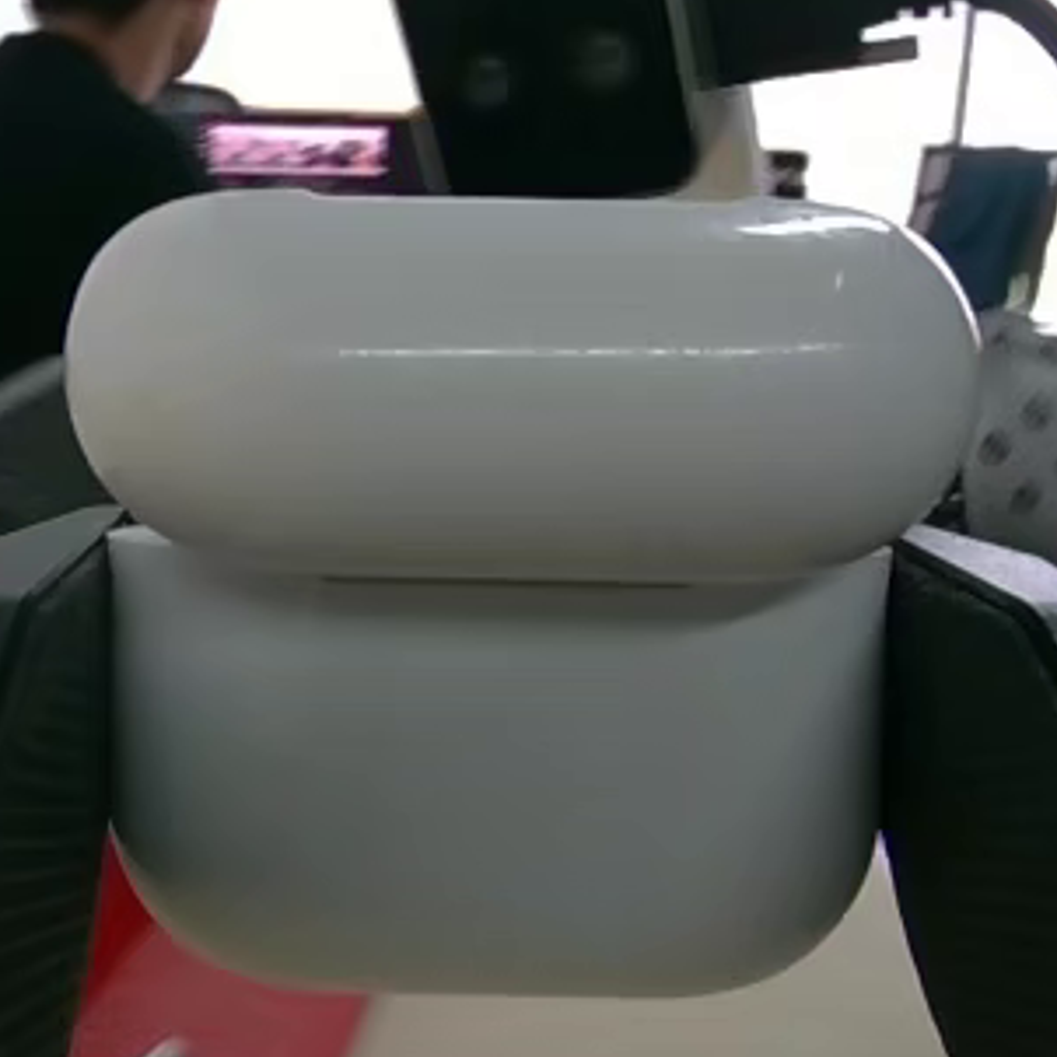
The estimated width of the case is 5 centimeters.
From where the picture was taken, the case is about 9 centimeters away.
